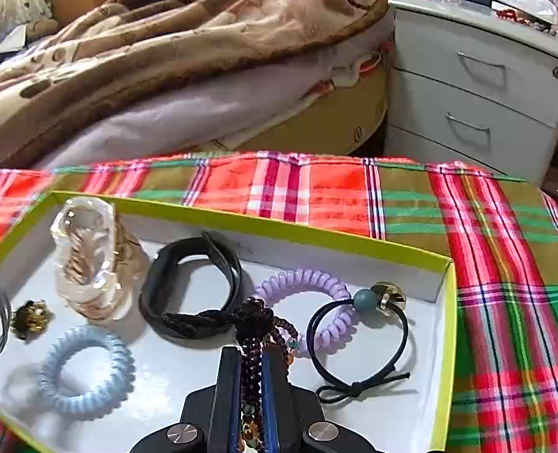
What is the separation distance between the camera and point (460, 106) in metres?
0.682

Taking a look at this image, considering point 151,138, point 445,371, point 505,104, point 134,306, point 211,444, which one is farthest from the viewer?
point 505,104

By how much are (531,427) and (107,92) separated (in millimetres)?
587

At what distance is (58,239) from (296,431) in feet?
0.611

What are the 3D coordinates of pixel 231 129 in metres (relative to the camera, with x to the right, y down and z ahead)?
(-0.072, -0.154, 0.576)

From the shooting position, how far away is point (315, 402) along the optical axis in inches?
3.63

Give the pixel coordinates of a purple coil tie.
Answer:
(307, 294)

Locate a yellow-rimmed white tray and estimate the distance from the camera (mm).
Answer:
(448, 343), 146 mm

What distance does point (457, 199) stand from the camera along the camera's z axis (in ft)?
0.854

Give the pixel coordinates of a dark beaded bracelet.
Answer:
[259,337]

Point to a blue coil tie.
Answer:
[85, 368]

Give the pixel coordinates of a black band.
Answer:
(189, 276)

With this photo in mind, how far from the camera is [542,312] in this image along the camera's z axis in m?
0.183

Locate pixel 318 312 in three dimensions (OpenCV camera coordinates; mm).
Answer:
(19, 42, 179)

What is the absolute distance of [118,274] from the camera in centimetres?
19.2

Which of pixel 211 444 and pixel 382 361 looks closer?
pixel 211 444

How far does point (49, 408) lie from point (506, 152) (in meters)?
0.813

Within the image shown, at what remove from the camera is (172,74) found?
1.647 feet

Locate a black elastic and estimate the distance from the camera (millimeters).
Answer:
(362, 343), 177 millimeters

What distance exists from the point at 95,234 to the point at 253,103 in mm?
415

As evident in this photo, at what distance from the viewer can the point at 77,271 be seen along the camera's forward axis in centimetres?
18.3

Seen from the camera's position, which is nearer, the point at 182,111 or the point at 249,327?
the point at 249,327

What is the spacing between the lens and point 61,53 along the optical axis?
83.9 cm
